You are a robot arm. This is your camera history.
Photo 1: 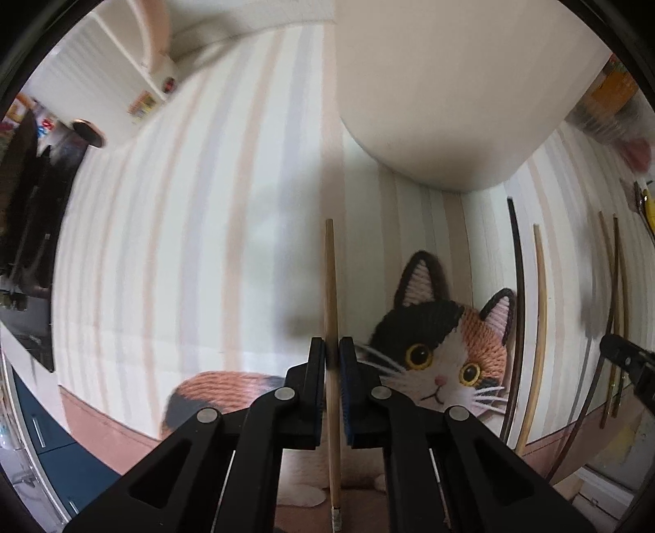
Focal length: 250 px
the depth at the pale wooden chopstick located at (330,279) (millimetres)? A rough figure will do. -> 142 millimetres
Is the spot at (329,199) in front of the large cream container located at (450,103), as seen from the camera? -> no
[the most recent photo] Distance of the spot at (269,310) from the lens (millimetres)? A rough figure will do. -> 149 millimetres
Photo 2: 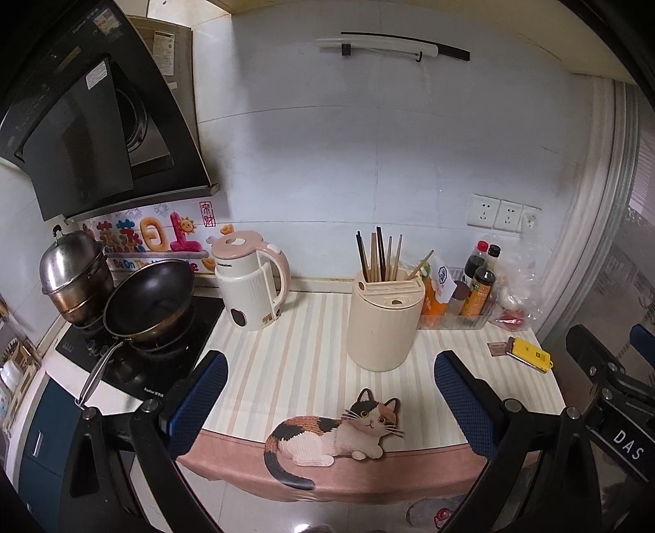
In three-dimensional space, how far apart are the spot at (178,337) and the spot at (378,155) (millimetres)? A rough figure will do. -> 666 millimetres
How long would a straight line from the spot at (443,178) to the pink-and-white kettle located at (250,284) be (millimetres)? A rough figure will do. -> 535 millimetres
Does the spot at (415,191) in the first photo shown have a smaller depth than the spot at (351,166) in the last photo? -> yes
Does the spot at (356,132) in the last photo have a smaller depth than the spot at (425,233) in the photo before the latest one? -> no
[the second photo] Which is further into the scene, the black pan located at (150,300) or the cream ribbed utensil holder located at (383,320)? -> the black pan
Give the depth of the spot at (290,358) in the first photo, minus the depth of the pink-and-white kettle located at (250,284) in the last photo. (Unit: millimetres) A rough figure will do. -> -426 millimetres
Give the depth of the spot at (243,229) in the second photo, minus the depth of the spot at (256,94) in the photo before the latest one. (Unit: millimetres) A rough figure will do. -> 498 millimetres
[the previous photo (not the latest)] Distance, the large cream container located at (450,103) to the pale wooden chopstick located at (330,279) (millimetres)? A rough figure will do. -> 112 millimetres
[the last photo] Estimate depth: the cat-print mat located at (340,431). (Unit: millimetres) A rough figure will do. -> 433 millimetres
